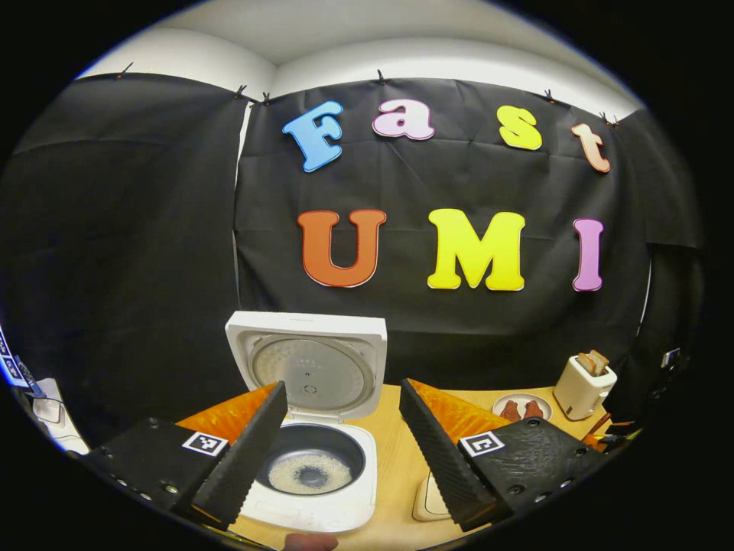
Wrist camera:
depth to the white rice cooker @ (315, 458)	32.2 cm
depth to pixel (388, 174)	76.4 cm
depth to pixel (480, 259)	73.3 cm
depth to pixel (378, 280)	80.7 cm
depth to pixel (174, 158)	54.2 cm
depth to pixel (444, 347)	75.7 cm
